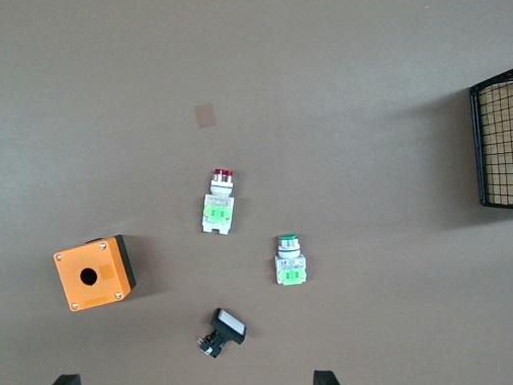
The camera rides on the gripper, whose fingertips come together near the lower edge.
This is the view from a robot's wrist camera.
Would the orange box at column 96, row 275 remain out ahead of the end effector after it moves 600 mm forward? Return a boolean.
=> False
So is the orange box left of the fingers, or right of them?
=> left
